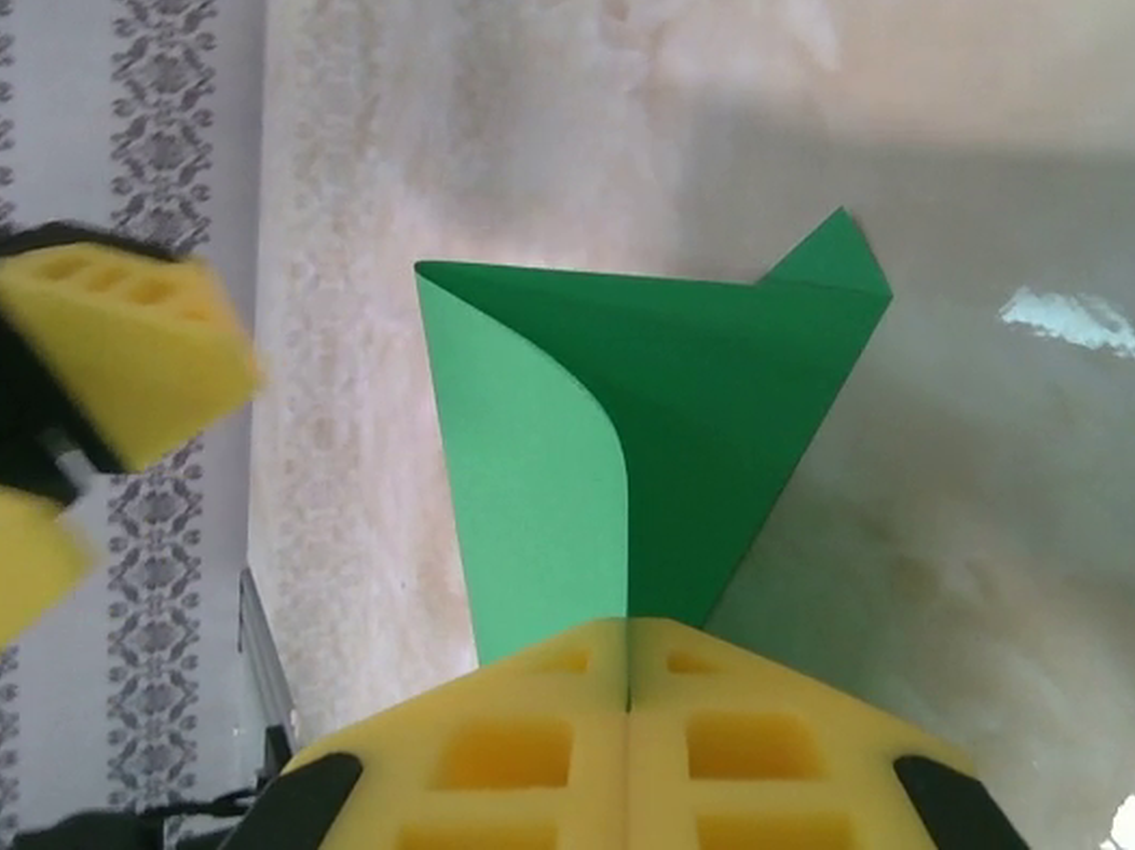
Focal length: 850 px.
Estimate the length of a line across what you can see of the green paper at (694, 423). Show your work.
True size: about 6.1 cm
Edge pixels: (448, 463), (832, 402)
Size in the image = sqrt((832 - 448)^2 + (463 - 402)^2) = 389 px
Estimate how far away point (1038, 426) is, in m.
0.104
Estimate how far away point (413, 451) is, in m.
0.313
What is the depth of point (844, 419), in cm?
13.2
